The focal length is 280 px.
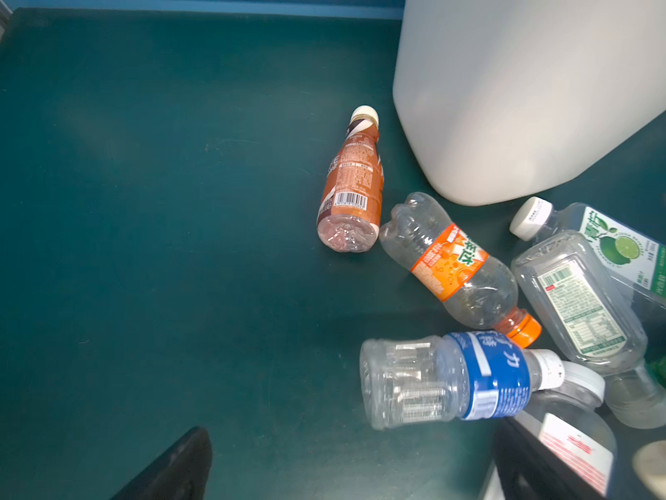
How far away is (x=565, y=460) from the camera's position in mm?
188

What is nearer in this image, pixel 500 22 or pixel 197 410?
pixel 500 22

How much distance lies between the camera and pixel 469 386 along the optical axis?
18.3cm

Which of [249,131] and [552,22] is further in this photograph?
[249,131]

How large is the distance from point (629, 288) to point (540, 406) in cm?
14.3

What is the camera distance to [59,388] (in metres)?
0.240

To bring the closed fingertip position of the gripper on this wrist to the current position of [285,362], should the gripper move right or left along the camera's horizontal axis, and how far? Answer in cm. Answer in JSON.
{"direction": "left", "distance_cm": 4.6}

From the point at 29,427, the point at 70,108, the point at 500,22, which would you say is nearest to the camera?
the point at 500,22

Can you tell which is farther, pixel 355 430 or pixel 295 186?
pixel 295 186

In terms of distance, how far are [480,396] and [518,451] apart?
0.419ft

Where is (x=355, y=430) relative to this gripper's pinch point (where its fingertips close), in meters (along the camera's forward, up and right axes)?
(0.140, -0.088, 0.016)

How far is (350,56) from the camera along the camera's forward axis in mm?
384

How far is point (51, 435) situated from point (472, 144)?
41.1cm

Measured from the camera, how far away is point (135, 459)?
0.727 ft

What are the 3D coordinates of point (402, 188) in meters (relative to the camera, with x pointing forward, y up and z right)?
(0.316, 0.064, 0.079)

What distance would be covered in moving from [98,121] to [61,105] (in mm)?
50

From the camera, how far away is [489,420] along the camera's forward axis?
234 millimetres

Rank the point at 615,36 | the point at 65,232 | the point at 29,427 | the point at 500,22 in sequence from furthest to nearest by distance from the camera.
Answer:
the point at 65,232 > the point at 29,427 > the point at 500,22 > the point at 615,36

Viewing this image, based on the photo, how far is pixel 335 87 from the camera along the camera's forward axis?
1.195ft

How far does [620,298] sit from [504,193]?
12.4cm

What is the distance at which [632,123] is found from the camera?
0.680 ft

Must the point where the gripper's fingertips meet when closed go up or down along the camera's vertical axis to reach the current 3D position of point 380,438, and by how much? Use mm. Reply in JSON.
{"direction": "down", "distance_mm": 95}

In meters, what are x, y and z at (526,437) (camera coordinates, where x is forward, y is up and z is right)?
(0.075, -0.051, 0.056)

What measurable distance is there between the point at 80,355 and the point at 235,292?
0.137 m

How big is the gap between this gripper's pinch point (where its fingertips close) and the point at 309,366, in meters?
0.165

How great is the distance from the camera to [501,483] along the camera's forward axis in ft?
0.260

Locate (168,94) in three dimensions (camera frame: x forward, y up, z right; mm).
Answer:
(352, 171, -194)
